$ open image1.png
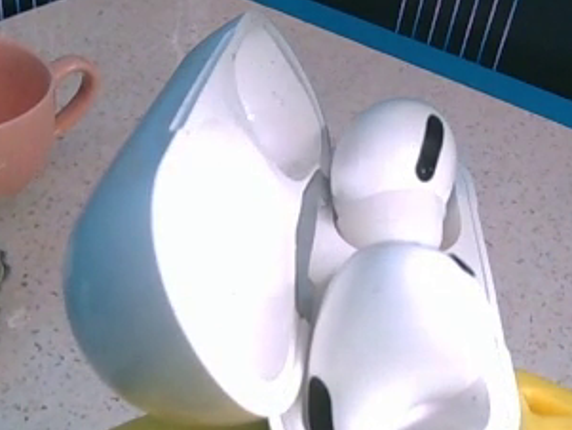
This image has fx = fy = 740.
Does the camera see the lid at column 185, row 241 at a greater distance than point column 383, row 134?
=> no
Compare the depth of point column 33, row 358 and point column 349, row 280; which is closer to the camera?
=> point column 349, row 280
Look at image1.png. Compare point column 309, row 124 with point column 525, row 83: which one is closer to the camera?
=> point column 309, row 124
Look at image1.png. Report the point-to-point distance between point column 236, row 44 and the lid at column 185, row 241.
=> approx. 2.9 cm
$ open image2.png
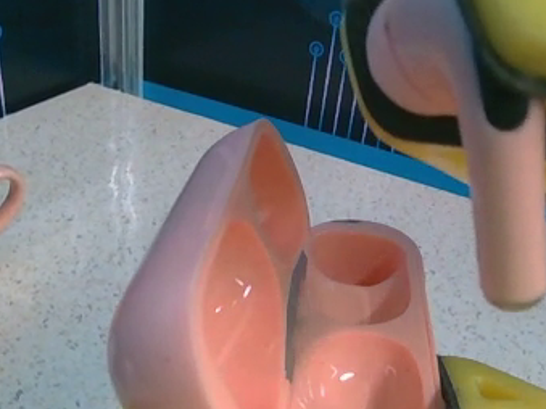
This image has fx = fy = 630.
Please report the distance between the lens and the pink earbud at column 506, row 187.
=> approx. 4.5 cm
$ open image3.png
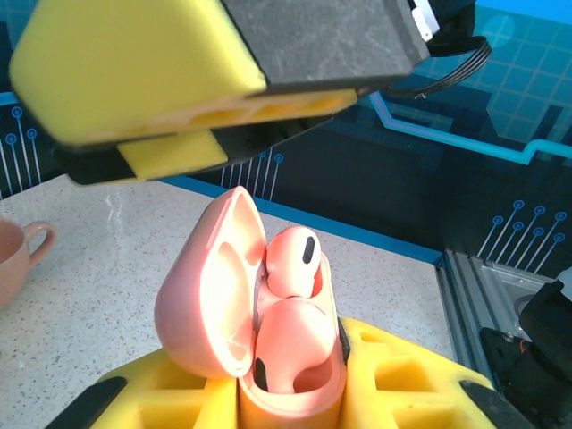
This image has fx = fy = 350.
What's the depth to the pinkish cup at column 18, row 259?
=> approx. 34.7 cm
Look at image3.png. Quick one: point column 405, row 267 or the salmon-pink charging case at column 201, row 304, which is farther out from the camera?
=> point column 405, row 267
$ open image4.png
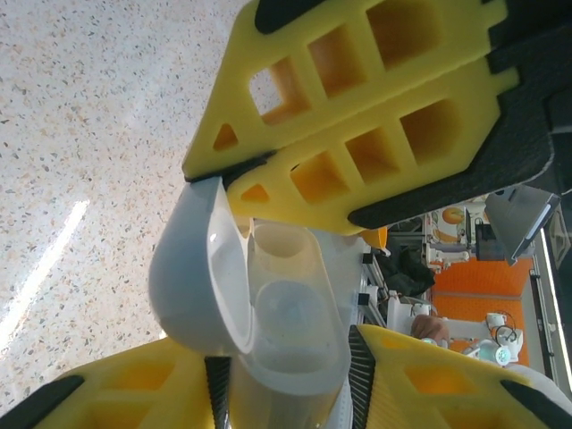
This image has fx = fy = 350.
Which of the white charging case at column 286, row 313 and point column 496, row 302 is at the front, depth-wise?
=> the white charging case at column 286, row 313
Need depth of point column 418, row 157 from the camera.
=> approx. 6.9 cm
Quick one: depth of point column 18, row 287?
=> approx. 18.5 cm
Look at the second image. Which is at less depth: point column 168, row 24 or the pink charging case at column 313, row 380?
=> the pink charging case at column 313, row 380
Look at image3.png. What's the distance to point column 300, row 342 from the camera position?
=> approx. 6.4 cm
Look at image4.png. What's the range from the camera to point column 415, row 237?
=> approx. 359.0 cm
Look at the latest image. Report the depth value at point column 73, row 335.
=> approx. 21.2 cm
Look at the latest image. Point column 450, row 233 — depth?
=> approx. 349.2 cm
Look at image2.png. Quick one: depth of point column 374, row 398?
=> approx. 7.2 cm
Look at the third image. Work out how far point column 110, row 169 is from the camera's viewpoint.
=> approx. 12.8 cm
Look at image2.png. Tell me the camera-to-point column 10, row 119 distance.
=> approx. 67.5 cm
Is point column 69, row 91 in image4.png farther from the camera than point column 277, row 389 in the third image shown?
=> yes
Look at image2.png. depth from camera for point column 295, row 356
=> approx. 7.8 cm
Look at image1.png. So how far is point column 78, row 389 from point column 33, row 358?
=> approx. 3.0 cm
